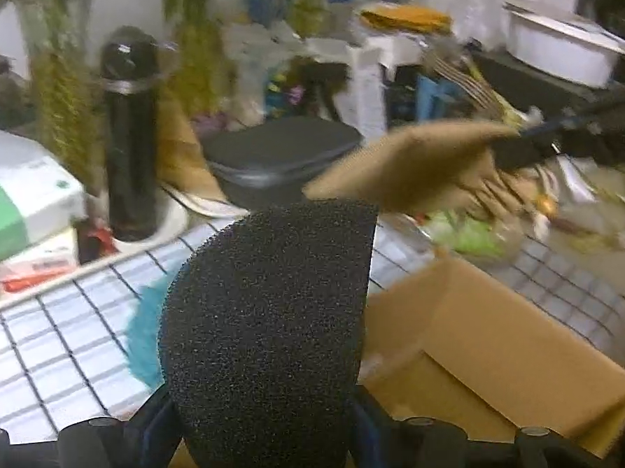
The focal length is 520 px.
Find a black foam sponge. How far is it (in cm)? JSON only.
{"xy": [268, 344], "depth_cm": 13.5}
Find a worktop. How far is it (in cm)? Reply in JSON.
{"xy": [2, 365], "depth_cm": 44.6}
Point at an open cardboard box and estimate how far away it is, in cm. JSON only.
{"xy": [493, 350], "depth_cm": 33.2}
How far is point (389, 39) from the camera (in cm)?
77.9
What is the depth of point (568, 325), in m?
0.54
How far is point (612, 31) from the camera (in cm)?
103.5
